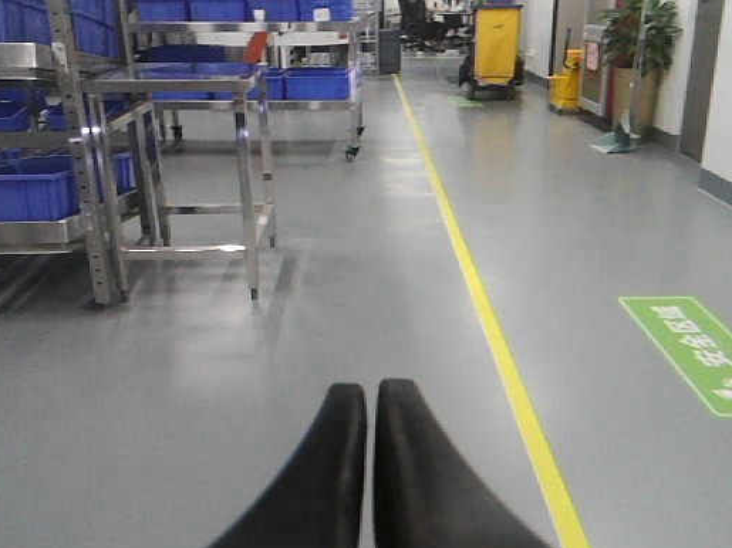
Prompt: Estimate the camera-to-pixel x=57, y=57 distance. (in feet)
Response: 7.1 ft.

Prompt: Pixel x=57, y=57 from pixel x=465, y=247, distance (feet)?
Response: ~5.6 ft

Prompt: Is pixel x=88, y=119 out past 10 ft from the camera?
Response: no

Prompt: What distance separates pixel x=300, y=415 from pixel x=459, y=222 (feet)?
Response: Best guess: 5.8 ft.

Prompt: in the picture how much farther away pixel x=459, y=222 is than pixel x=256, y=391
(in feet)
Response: About 4.7 ft.

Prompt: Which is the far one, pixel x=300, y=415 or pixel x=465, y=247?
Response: I'd go with pixel x=465, y=247.

